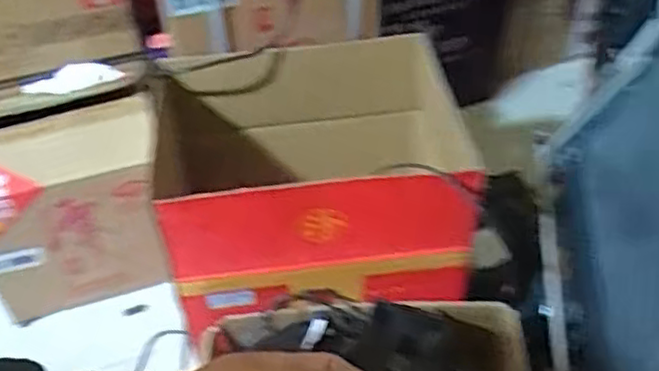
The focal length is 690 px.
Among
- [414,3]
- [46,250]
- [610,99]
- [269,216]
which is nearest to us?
[269,216]

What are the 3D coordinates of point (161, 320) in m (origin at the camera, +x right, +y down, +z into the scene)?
(-0.285, 0.229, 1.167)

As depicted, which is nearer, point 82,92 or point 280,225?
point 280,225

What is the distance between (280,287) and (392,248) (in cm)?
16.9

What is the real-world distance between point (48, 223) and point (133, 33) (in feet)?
1.057

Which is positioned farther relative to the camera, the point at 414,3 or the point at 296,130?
the point at 414,3

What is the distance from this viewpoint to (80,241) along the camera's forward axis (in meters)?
1.064

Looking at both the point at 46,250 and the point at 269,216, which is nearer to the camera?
the point at 269,216

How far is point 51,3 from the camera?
102.5 centimetres

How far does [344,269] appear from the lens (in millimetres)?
888

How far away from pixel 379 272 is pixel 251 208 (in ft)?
0.605

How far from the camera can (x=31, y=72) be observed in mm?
1068

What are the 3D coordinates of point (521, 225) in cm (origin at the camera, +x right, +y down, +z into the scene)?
(33.0, 6.9, 120.3)

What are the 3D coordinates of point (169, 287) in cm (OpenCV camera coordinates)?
(-26.9, 17.1, 115.5)

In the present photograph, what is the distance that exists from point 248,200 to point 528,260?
0.520 m

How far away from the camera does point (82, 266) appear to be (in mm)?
1088

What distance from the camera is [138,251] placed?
1.089m

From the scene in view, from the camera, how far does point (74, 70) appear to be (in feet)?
3.533

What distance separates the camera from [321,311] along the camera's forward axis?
2.977 ft

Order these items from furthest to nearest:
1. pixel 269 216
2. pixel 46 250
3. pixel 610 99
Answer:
pixel 46 250
pixel 610 99
pixel 269 216

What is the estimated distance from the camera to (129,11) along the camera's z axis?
1.060 metres

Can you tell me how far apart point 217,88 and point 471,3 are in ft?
1.783

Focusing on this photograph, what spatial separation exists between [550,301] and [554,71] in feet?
2.304
